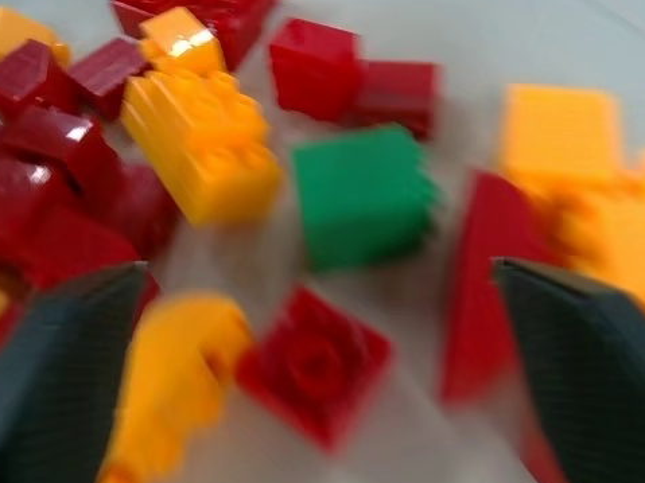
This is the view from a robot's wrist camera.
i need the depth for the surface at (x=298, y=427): Roughly 12.7 cm
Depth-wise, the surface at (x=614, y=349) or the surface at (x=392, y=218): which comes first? The surface at (x=614, y=349)
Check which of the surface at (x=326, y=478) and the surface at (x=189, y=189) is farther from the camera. The surface at (x=189, y=189)
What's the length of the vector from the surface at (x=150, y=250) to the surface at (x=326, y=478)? Roughly 8.9 cm
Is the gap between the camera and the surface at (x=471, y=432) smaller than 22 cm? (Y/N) Y
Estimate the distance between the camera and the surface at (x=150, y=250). Roughly 17.2 cm
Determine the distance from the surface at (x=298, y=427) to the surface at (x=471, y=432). Roughly 4.7 cm
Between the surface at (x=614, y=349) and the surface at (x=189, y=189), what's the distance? Roughly 12.3 cm
